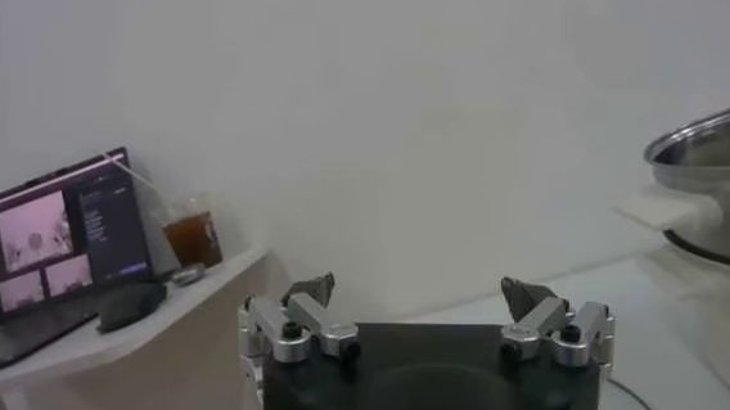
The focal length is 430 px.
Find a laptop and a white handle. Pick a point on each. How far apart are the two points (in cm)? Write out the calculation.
Laptop: at (68, 239), depth ≈ 79.2 cm
White handle: at (665, 208), depth ≈ 31.5 cm
Offset across the image ≈ 82.9 cm
Depth offset = 79.2 - 31.5 = 47.7 cm
Total distance = sqrt(offset across the image^2 + depth offset^2) = sqrt(82.9^2 + 47.7^2) = 95.6 cm
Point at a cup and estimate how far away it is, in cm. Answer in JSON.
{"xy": [183, 215], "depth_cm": 77.9}
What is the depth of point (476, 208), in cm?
70.2
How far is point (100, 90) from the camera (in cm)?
78.0
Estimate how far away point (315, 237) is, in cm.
75.5
